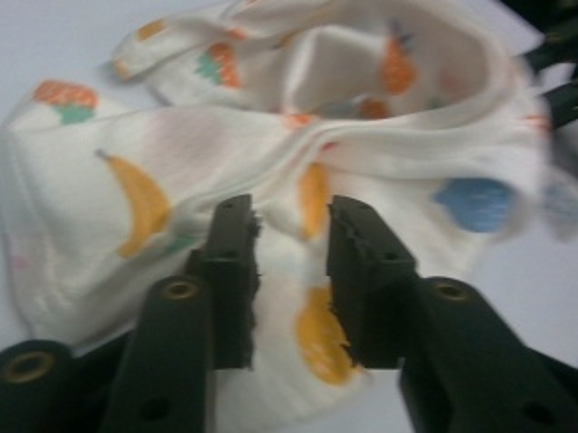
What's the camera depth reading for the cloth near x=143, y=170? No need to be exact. 5in
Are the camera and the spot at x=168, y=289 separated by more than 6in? no
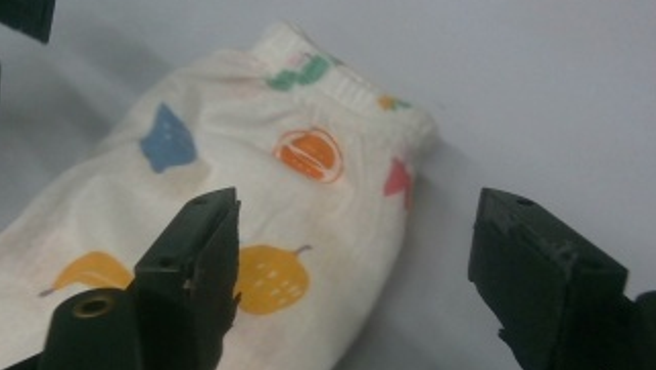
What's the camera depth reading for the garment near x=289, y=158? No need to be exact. 7in
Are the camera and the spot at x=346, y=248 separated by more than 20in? no
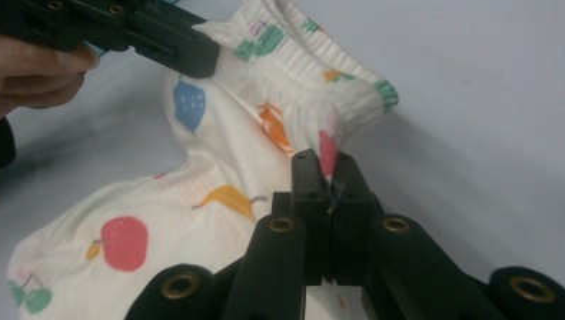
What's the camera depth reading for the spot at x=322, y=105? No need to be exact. 4in
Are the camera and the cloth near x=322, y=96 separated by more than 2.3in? yes
